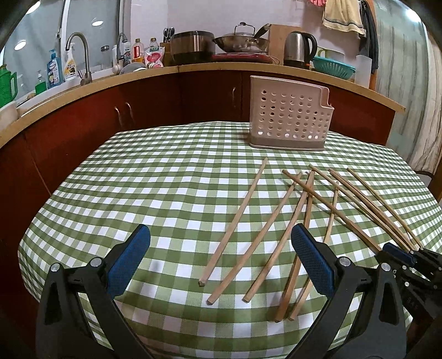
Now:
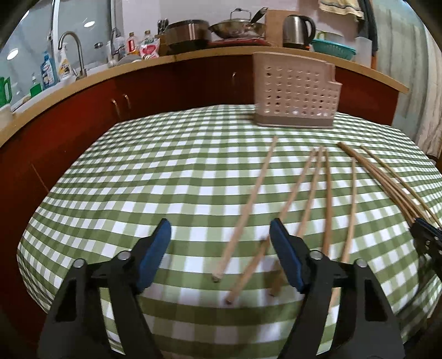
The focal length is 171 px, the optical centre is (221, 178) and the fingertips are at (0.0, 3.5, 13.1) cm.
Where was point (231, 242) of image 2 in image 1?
[215, 254]
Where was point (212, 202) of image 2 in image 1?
[202, 218]
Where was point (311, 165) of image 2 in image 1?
[295, 188]
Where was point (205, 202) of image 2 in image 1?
[196, 218]
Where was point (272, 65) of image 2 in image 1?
[268, 89]
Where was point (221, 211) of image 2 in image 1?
[209, 228]
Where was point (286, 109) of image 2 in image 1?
[278, 132]
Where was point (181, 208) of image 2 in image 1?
[175, 222]
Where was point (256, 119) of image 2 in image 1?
[250, 139]
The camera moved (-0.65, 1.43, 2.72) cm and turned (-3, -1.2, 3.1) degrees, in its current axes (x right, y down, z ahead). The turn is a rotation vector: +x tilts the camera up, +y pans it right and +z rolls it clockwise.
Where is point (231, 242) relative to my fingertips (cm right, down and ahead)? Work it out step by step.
In image 1: (215, 254)
Lens distortion: small
Without the rotation = (215, 254) rotated by (3, 1.2, -3.1) degrees = (222, 244)
Disparity in x = 222 - 231 = -9 px, too small to triangulate
Depth ≈ 13.8 cm
Right of the camera ≈ 0.9 cm
Down from the camera ≈ 5.5 cm
From the fingertips = (right, down, depth) - fingertips = (0.9, 5.5, 13.8) - (0.0, 3.5, 13.1) = (0.9, 2.0, 0.7) cm
If I closed now, would that point be between the fingertips? no
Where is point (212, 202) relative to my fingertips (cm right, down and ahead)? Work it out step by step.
In image 1: (202, 218)
Lens distortion: small
Without the rotation = (202, 218) rotated by (3, 1.2, -3.1) degrees = (208, 209)
Disparity in y = 209 - 202 = 7 px, too small to triangulate
Depth ≈ 17.7 cm
Right of the camera = (x - centre x) · depth / focal length = (212 - 221) · 17.7 / 171 = -0.9 cm
Down from the camera = (y - centre y) · depth / focal length = (202 - 178) · 17.7 / 171 = 2.5 cm
From the fingertips = (right, down, depth) - fingertips = (-0.9, 2.5, 17.7) - (0.0, 3.5, 13.1) = (-0.9, -1.0, 4.6) cm
If I closed now, would that point be between the fingertips? no
